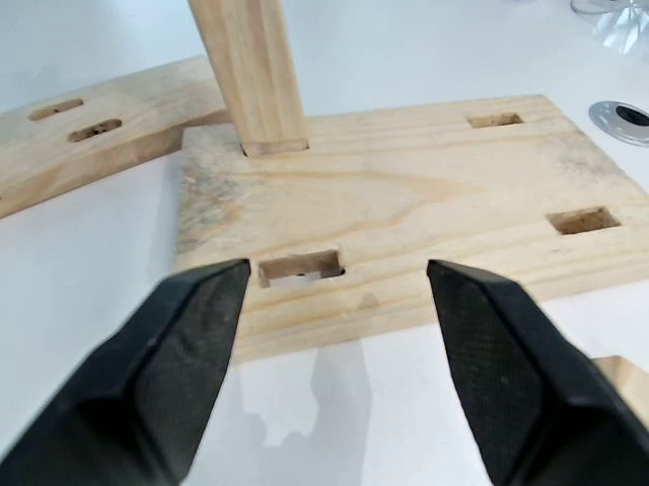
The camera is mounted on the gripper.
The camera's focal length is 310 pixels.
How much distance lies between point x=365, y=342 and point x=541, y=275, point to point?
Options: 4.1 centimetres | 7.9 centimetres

7.9 centimetres

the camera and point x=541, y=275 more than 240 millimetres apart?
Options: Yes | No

No

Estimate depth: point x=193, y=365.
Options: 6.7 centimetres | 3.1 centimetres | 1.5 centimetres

6.7 centimetres

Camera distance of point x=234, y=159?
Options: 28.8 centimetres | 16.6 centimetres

16.6 centimetres

